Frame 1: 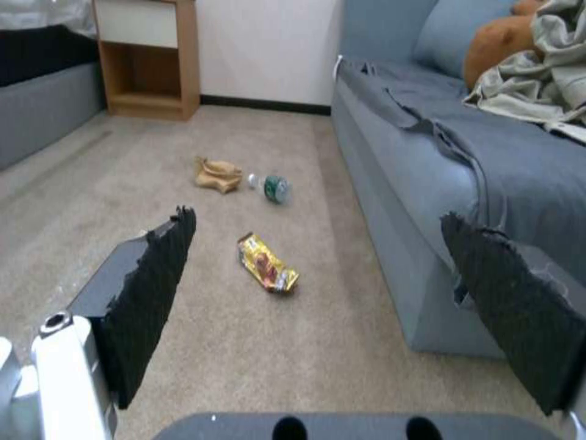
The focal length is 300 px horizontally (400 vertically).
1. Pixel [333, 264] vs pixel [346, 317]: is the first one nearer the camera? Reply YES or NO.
NO
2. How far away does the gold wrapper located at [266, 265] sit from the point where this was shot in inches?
I'd say 29.6 in.
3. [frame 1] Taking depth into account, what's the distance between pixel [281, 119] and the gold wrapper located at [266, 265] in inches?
Best guess: 44.8 in.
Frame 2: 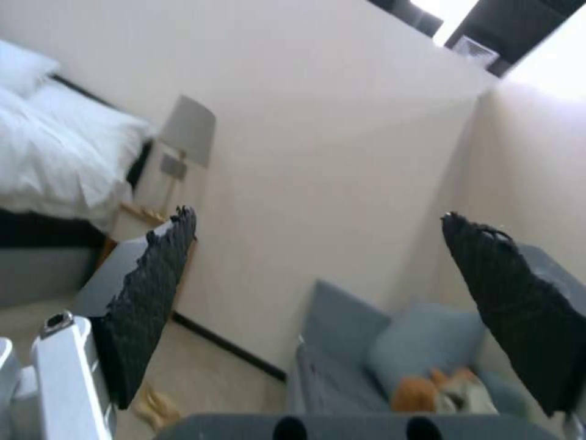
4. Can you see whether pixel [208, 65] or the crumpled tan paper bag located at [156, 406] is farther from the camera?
That would be pixel [208, 65].
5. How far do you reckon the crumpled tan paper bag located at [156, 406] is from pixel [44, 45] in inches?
approx 85.8 in
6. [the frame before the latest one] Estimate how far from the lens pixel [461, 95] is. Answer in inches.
35.4 in, roughly.
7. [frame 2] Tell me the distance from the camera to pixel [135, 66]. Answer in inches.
83.1 in.
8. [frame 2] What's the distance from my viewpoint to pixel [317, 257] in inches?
About 81.5 in from the camera.
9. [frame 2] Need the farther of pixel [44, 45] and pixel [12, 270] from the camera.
Pixel [44, 45] is further away.
